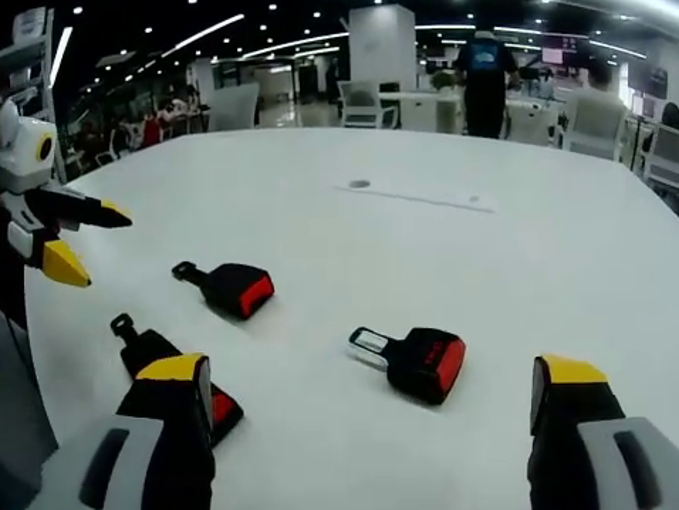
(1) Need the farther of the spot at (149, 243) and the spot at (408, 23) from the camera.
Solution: the spot at (408, 23)
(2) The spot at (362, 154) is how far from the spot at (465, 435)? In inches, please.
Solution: approx. 31.3 inches
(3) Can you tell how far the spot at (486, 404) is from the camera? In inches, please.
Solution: approx. 7.3 inches
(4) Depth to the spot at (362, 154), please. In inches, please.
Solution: approx. 33.1 inches
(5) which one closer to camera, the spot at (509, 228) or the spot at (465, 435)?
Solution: the spot at (465, 435)
